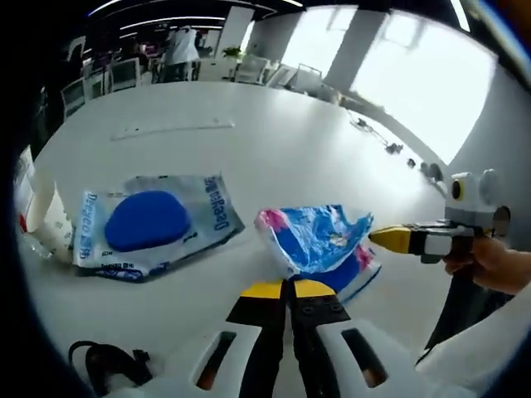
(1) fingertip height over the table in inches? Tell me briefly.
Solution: I'd estimate 2.2 in.
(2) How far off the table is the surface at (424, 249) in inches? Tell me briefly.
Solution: It's 3.6 in up.
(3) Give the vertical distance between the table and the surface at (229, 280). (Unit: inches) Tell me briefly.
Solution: It's 0.0 in up.
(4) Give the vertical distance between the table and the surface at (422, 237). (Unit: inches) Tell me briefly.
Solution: It's 3.8 in up.
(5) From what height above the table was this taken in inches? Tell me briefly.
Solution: It's 6.9 in up.
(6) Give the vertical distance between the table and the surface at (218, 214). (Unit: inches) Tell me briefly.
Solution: Its height is 0.7 in.
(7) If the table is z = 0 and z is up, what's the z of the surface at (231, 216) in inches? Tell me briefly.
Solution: Its height is 0.9 in.
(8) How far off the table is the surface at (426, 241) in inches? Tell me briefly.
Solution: It's 3.9 in up.
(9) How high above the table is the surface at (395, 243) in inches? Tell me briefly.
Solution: Its height is 2.9 in.
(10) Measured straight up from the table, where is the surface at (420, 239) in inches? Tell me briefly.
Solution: It's 3.7 in up.
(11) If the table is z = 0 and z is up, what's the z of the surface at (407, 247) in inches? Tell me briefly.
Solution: It's 3.2 in up.
